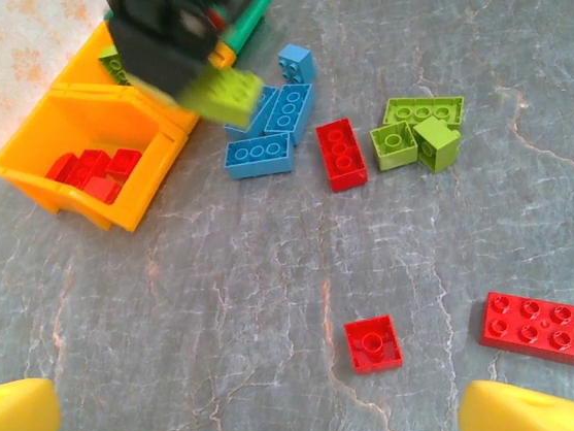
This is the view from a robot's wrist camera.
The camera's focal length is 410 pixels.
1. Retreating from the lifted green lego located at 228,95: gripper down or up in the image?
down
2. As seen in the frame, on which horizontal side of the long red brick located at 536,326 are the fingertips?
left
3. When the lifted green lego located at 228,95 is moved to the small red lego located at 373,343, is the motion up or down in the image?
down
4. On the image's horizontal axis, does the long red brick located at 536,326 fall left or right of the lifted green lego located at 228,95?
right
